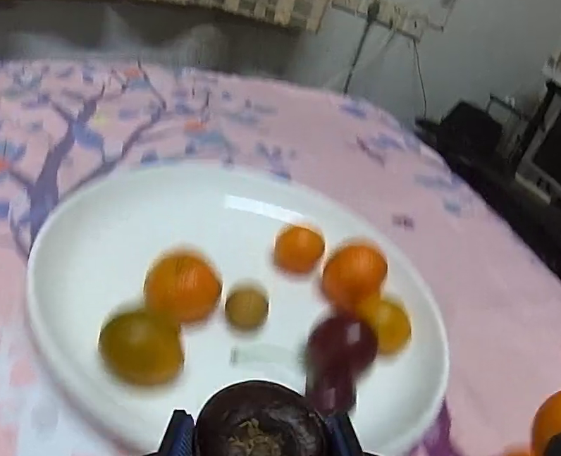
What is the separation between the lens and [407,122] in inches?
56.84

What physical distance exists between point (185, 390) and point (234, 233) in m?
0.146

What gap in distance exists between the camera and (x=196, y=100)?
22.50 inches

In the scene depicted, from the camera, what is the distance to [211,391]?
0.206m

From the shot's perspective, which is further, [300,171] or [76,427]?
[300,171]

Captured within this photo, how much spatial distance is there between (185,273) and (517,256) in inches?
17.29

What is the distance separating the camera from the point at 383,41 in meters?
1.258

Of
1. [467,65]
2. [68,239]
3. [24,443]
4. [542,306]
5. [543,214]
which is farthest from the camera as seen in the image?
[467,65]

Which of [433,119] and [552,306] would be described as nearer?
[552,306]

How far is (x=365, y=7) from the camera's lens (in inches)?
46.21

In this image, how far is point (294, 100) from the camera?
2.331 ft

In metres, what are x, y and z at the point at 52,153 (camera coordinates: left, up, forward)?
(0.205, 0.076, 0.356)

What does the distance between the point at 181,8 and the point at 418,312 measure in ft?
3.330

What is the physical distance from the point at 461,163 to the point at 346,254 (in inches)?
46.30

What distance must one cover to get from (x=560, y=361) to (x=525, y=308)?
0.237 ft

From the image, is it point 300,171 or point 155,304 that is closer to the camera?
point 155,304

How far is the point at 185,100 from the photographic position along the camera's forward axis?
55.7cm

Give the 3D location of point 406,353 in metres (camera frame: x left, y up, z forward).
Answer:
(-0.083, -0.079, 0.266)

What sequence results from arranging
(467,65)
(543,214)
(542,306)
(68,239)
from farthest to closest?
(467,65) > (543,214) > (542,306) > (68,239)

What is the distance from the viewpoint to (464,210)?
0.543 m

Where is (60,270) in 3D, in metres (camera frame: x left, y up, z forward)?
(0.123, -0.020, 0.221)

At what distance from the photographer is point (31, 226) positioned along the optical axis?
0.270 meters
